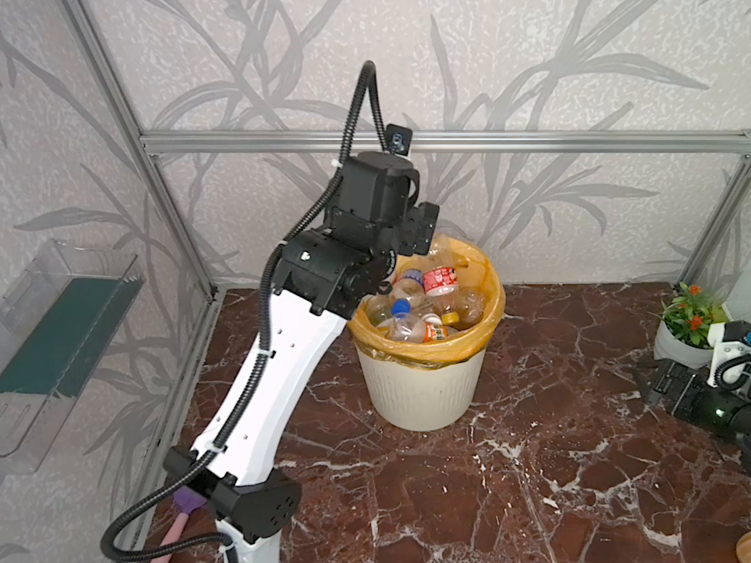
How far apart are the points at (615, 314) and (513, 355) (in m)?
0.280
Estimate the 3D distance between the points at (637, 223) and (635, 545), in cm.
69.2
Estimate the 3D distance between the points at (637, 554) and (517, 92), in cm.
83.7
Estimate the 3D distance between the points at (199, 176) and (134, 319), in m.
0.319
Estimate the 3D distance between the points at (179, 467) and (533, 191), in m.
0.879
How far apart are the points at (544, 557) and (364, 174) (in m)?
0.688
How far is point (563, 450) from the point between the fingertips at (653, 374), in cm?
28.3
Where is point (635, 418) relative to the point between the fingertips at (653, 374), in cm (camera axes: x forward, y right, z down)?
26.0, 8.4, 11.1
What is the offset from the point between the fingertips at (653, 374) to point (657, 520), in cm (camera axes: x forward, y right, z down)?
13.2, 6.7, 26.6
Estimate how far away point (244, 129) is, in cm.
95.6
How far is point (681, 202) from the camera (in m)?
1.100
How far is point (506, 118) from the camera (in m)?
0.950
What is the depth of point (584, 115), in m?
0.949
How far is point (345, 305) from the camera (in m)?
0.479
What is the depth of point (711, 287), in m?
1.175
